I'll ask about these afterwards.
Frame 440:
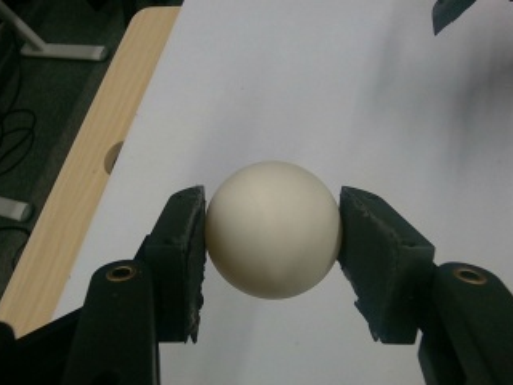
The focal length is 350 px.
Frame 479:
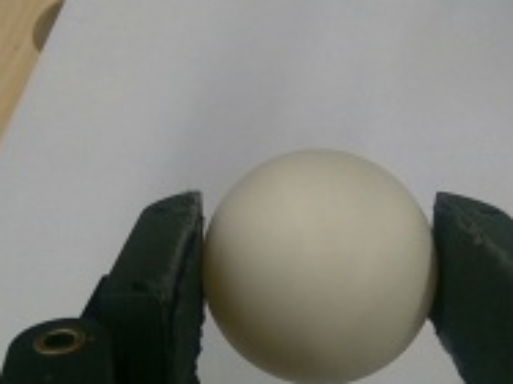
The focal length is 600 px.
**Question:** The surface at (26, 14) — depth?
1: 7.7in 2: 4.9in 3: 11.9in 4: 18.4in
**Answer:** 4

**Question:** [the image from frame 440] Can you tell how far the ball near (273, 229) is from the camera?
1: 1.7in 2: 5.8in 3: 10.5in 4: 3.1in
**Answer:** 4

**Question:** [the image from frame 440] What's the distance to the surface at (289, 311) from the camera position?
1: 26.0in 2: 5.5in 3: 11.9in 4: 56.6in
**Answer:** 3

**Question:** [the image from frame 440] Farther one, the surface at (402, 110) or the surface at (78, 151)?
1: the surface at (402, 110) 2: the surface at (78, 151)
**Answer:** 2

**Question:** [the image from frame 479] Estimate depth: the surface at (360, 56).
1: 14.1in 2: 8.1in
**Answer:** 1

